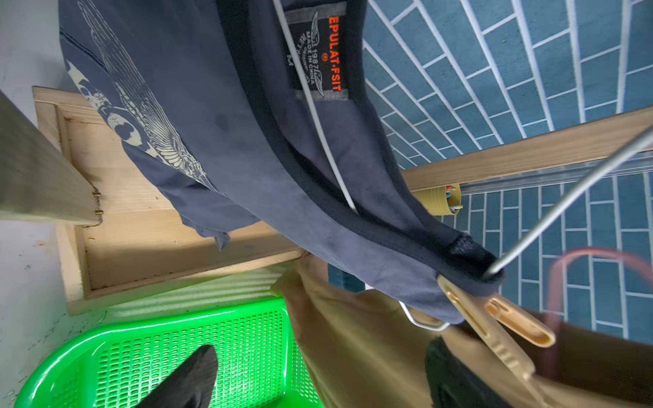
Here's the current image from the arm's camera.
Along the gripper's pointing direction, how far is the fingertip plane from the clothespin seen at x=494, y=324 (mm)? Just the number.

24

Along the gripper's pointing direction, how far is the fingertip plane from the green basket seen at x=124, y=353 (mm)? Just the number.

141

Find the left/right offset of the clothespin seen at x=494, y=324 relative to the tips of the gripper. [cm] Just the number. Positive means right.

9.6

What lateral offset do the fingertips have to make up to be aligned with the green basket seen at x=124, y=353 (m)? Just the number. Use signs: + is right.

-0.270

